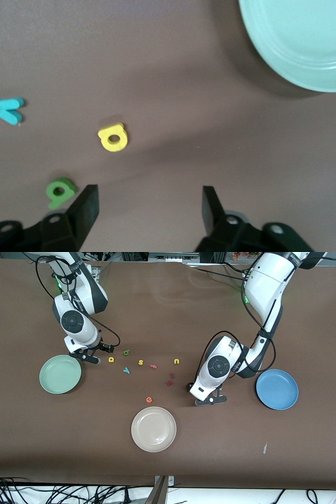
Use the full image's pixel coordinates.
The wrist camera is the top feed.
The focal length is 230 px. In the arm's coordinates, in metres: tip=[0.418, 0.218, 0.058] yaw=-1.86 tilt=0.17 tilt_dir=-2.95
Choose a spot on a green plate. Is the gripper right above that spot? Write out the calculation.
Green plate: pixel (305, 24)
Going straight down, the gripper lands at: (150, 154)
Gap right in the image ~ 0.141 m
Gap up in the image ~ 0.123 m
Image right, in the arm's axes = (cos(yaw), sin(yaw)) = (cos(-1.86), sin(-1.86)) = (-0.285, -0.958)
Image up, in the arm's axes = (-sin(yaw), cos(yaw)) = (0.958, -0.285)
Move = gap right * image right + gap up * image up = 0.141 * (-0.285, -0.958) + 0.123 * (0.958, -0.285) = (0.078, -0.170) m
Target = tip + move = (0.418, 0.218) + (0.078, -0.170) = (0.496, 0.048) m
Length of the move = sqrt(0.078**2 + (-0.170)**2) = 0.187 m
Lined up (within 0.02 m)? 0.187 >= 0.02, so no
